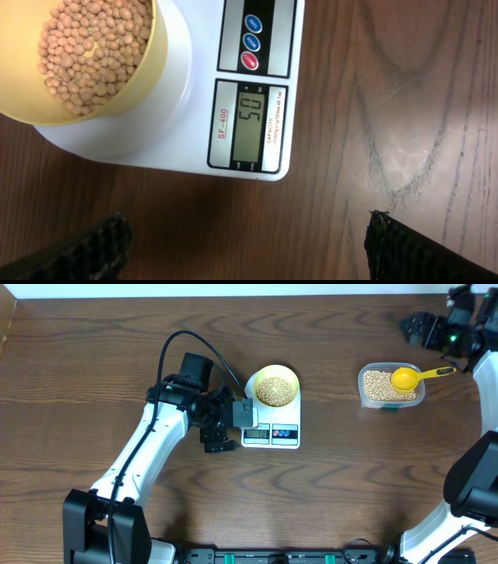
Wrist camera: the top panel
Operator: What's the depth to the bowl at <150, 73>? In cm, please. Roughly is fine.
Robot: 15
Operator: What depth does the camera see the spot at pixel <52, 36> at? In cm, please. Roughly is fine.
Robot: 17
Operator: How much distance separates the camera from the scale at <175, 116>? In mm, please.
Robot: 191
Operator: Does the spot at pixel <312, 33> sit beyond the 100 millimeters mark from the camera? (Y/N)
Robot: Y
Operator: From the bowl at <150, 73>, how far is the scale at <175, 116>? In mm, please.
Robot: 46
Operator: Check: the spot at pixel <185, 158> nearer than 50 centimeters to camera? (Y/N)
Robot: Y
